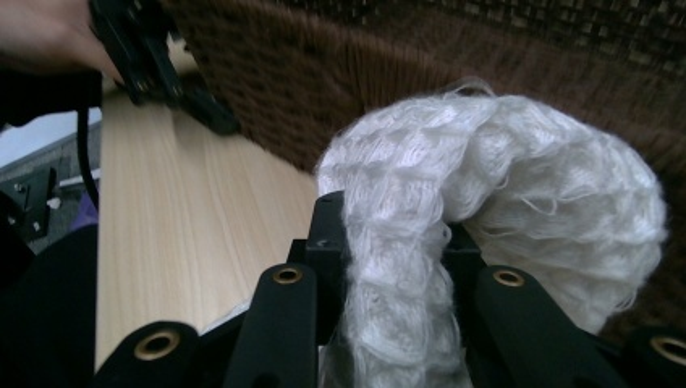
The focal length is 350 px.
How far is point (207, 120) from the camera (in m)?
0.260
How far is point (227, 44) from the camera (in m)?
0.199
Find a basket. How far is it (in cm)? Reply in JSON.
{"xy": [308, 62], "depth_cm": 15.9}
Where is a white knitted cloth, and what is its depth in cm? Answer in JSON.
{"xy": [487, 162], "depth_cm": 7.6}
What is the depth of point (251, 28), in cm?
17.1
